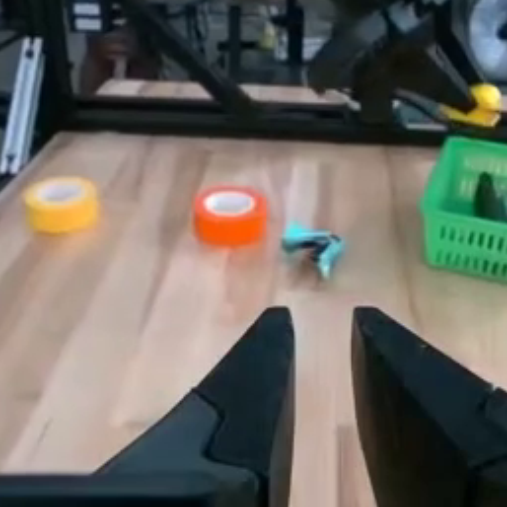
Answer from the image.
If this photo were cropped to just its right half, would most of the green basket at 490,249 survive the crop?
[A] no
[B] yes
[B]
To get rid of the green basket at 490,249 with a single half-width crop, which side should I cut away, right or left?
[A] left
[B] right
[B]
